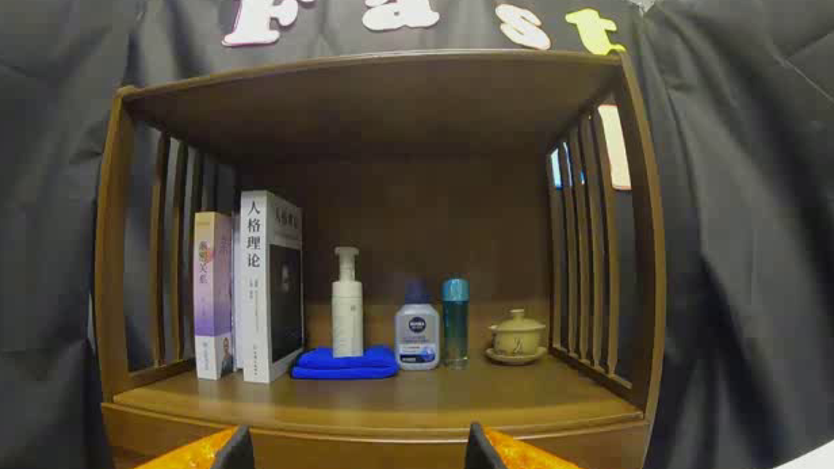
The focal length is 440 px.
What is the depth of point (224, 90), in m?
0.43
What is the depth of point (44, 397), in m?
0.71
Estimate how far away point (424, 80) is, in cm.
43.1
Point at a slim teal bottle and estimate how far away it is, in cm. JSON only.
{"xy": [454, 292], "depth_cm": 60.6}
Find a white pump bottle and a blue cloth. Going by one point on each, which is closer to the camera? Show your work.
White pump bottle: pixel (345, 289), depth: about 61.6 cm
Blue cloth: pixel (377, 363), depth: about 55.6 cm
Depths: 55.6 < 61.6
Closer to the camera: blue cloth
